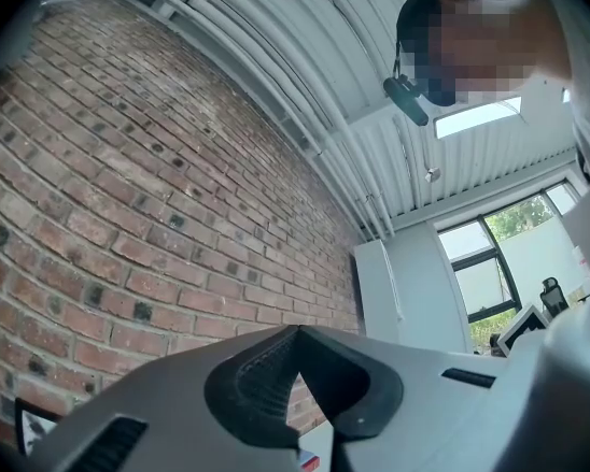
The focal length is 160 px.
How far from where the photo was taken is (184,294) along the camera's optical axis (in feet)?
1.107

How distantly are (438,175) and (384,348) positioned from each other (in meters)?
2.135

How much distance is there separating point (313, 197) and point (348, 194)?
2.198ft

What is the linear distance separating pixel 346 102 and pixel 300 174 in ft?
3.038

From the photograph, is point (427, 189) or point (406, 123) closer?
point (406, 123)

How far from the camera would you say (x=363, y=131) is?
4.889ft

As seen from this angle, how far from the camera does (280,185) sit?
2.882ft

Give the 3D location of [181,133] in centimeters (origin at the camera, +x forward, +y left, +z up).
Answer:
(45.4, 39.4, 35.7)

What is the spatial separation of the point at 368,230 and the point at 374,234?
7.03 inches

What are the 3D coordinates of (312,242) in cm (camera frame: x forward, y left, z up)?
(96.5, -10.6, -3.9)

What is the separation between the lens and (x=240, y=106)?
0.825 metres

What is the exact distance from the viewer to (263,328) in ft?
1.566

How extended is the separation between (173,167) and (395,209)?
114.58 inches

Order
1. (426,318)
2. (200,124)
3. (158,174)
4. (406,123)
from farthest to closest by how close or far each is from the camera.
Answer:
(426,318)
(406,123)
(200,124)
(158,174)

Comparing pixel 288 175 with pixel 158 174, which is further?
pixel 288 175

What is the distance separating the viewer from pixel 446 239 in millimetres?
2197

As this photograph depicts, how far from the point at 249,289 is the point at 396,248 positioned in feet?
8.596

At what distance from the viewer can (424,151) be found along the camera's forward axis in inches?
60.93

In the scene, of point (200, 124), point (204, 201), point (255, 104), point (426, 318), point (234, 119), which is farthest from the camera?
point (426, 318)

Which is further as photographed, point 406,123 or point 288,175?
point 406,123

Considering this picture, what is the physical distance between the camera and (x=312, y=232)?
3.323ft

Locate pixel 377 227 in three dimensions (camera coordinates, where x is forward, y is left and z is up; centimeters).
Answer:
(218.0, -118.6, 13.4)

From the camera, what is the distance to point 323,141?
1.257 m
